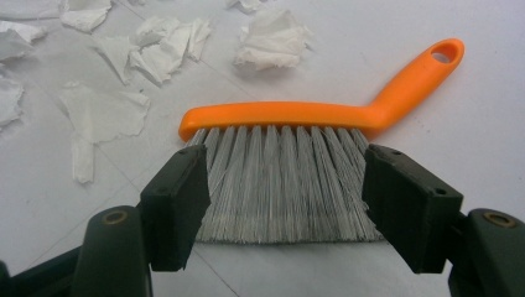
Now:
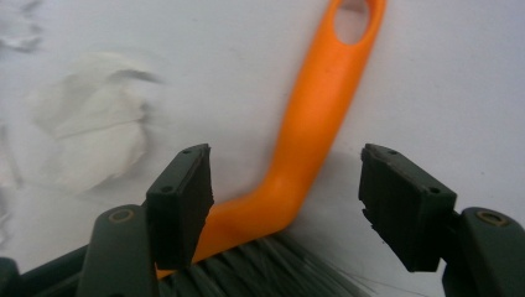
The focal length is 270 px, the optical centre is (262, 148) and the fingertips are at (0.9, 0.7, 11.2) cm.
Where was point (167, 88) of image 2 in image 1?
[316, 55]
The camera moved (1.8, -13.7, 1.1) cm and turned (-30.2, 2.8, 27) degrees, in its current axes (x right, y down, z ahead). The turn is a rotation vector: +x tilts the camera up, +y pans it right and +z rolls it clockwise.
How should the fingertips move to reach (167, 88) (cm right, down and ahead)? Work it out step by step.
Match in image 1: (316, 55)
Lens distortion: small
Without the rotation = (316, 55) rotated by (30.2, -2.8, -27) degrees = (210, -179)
Shift in y = -179 - 88 = -267 px
Pixels from centre = -179 - 148 = -327 px
Depth = (focal length * move down - pixels from centre * move ahead) / shift = (270 * (-13.7) - (-327) * 1.1) / (-267) = (-3699 - (-359.7)) / (-267) = -3339.3 / (-267) = 12.5 cm
Right of the camera = (x - centre x) * depth / focal length = (167 - 262) * 12.5 / 270 = -4.4 cm
Down from the camera = (y - centre y) * depth / focal length = (88 - 148) * 12.5 / 270 = -2.8 cm
Offset = (right, down, depth) - fingertips = (-4.4, -2.8, 12.5) - (0.9, 0.7, 11.2) = (-5.3, -3.5, 1.3) cm
Between the fingers? no
